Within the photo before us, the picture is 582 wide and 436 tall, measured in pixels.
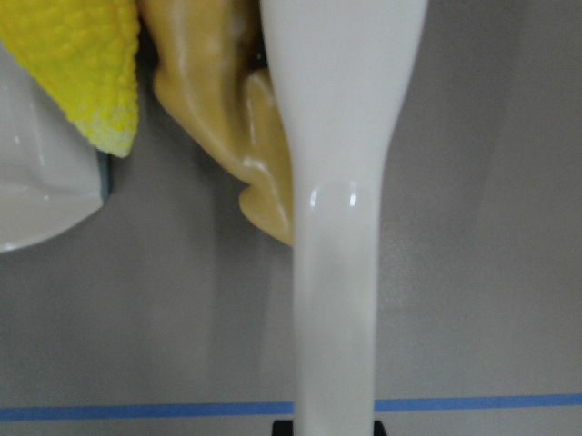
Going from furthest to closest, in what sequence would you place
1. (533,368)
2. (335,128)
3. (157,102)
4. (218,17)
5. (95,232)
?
1. (533,368)
2. (95,232)
3. (157,102)
4. (218,17)
5. (335,128)

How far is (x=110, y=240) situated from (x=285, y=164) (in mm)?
93

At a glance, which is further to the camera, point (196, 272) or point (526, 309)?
point (526, 309)

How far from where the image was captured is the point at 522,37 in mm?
155

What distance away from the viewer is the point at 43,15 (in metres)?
0.10

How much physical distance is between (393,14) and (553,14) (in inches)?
4.17

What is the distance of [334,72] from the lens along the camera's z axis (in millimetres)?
86

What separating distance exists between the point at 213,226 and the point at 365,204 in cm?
9.9

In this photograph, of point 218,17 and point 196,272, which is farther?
point 196,272

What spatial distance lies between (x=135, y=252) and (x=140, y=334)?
47mm

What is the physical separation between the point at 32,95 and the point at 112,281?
8.3 centimetres

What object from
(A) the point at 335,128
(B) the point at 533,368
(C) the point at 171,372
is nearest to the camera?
(A) the point at 335,128

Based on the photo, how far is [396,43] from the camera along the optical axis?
0.09 metres

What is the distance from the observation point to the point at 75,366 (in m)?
0.21

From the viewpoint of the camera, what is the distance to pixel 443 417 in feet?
0.83

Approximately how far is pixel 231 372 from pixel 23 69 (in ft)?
0.54

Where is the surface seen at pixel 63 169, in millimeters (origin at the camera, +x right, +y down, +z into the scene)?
(-86, -18, 158)

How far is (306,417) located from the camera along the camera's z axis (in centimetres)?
10.6

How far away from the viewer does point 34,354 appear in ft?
0.67

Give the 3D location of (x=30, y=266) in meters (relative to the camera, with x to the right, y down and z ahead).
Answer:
(-0.112, 0.022, 0.180)

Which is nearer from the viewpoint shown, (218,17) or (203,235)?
(218,17)

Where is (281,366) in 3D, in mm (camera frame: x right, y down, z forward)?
(-6, 79, 221)

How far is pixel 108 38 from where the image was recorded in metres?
0.11
